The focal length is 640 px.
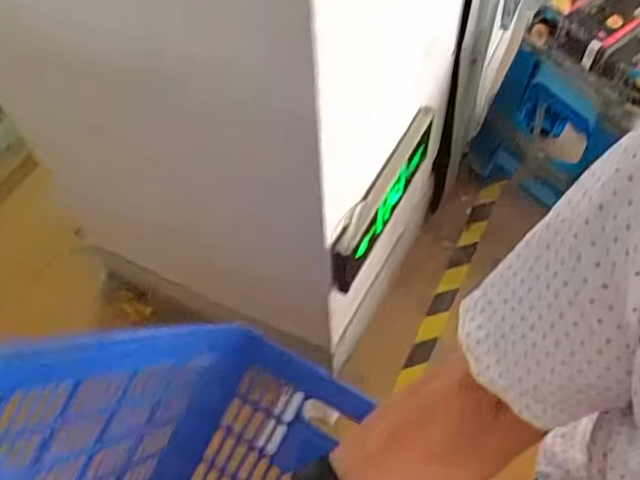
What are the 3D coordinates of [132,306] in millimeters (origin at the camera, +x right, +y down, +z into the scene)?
(-468, 164, 1669)

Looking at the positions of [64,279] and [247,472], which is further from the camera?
[64,279]

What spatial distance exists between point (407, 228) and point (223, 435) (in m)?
0.790

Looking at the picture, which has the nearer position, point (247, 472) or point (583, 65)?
point (247, 472)

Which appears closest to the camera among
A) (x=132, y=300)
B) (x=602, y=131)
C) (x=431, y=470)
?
(x=431, y=470)

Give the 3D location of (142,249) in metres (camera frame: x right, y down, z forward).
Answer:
(-0.366, 0.017, 1.369)

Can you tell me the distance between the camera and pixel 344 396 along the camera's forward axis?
107.5cm

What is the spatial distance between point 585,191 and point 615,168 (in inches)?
0.93

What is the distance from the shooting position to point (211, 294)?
57.94 inches

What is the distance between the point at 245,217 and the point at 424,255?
86.2cm

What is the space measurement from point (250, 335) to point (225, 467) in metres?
0.247

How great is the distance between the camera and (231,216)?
3.333 ft

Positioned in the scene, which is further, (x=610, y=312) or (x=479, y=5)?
(x=479, y=5)

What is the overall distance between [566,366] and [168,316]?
1492mm

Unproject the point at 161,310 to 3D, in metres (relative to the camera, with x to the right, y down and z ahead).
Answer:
(-0.402, 0.176, 1.684)

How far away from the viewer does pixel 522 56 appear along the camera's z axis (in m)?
1.347

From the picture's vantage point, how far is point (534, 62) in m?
1.349

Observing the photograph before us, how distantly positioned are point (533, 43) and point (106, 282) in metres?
1.166

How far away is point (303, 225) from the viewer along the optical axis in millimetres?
1020

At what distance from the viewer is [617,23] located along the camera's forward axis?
4.002 ft

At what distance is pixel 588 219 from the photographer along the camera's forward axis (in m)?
0.277

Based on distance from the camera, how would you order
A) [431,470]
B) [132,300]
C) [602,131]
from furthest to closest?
[132,300] > [602,131] > [431,470]

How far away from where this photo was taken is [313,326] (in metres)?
1.397
